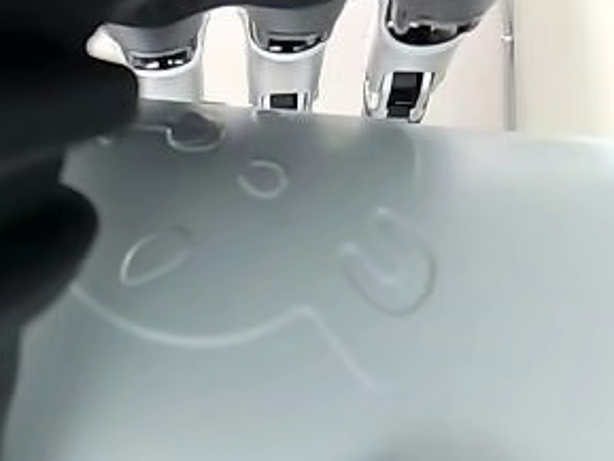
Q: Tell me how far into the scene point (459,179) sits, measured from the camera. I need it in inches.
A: 4.1 in
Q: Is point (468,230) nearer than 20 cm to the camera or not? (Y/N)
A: Y
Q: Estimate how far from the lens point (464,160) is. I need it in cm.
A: 10.7 cm
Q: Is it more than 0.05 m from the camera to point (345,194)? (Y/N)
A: Y
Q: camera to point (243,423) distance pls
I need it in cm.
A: 8.1 cm
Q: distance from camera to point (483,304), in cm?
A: 9.7 cm
